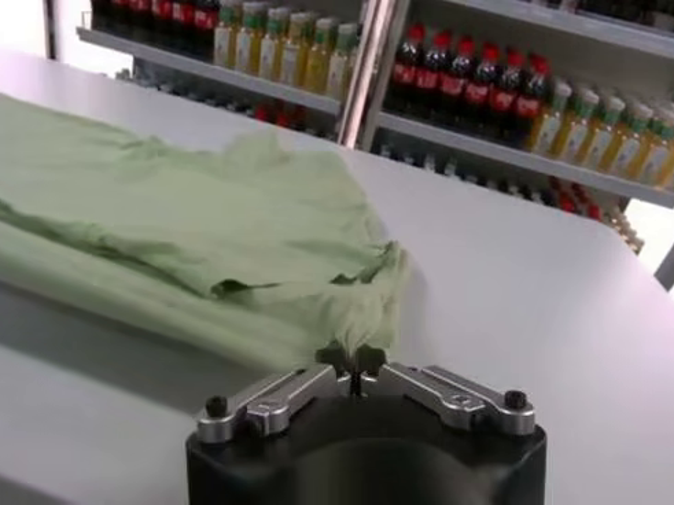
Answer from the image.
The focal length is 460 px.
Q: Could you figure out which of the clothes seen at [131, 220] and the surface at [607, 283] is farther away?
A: The surface at [607, 283]
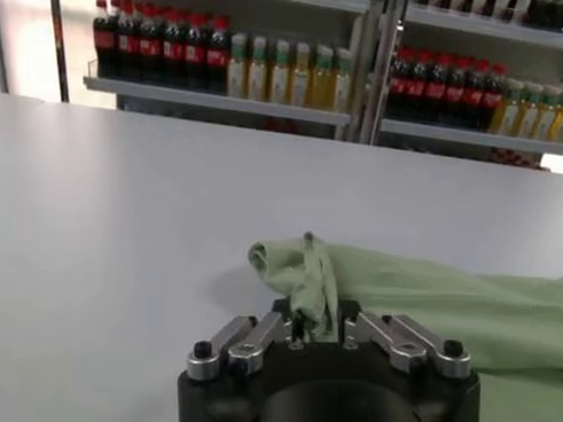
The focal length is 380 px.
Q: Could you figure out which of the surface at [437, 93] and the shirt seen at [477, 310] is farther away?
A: The surface at [437, 93]
